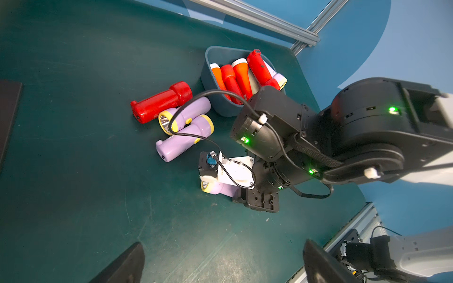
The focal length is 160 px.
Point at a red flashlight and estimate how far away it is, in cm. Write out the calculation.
Location: (161, 102)
Edge pixels: (133, 114), (191, 90)
Size in the image = √((191 − 133)² + (114 − 90)²) = 63 px
Actual size ≈ 12.2 cm
Depth = focal length × actual size ÷ size in the image = 160 × 12.2 ÷ 63 = 31.0 cm
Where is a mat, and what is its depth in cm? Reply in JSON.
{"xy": [73, 171], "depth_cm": 23.7}
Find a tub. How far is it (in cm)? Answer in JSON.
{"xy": [216, 100], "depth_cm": 38.0}
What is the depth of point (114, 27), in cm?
34.3
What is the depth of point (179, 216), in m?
0.285
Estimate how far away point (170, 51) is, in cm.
39.4
